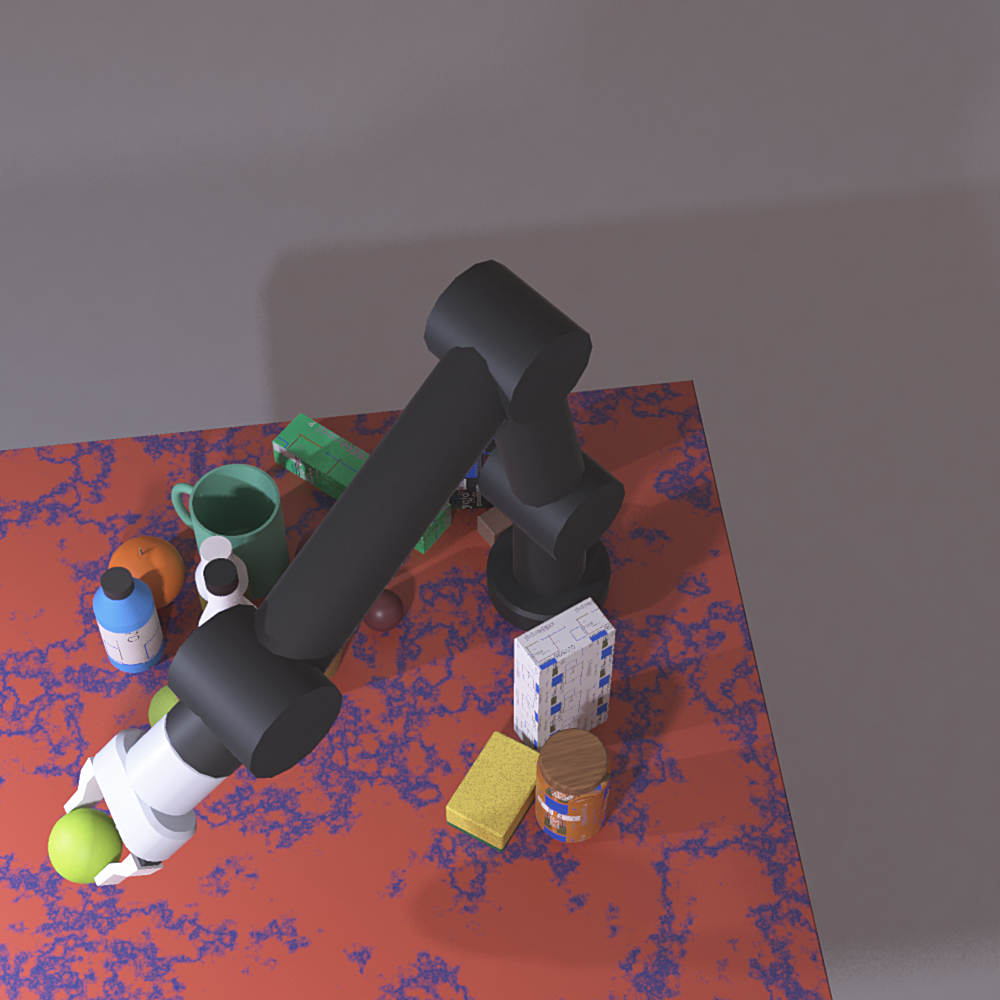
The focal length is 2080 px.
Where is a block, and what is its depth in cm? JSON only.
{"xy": [492, 524], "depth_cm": 210.6}
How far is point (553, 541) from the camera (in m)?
1.914
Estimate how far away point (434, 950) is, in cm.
188.1
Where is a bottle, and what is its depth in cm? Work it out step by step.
Position in the image: (128, 621)
Edge pixels: (99, 627), (156, 611)
Size in the image = sqrt((156 - 99)^2 + (627 - 611)^2) = 59 px
Actual size: about 5.5 cm
Distance = focal length * actual size / size in the image = 2080 * 5.5 / 59 = 193.9 cm
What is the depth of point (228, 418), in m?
3.075
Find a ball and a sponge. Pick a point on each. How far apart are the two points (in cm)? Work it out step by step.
Ball: pixel (385, 612), depth: about 203.7 cm
Sponge: pixel (495, 792), depth: about 193.1 cm
Offset across the image: about 19.4 cm
Depth offset = 203.7 - 193.1 = 10.6 cm
Distance = sqrt(offset across the image^2 + depth offset^2) = sqrt(19.4^2 + 10.6^2) = 22.1 cm
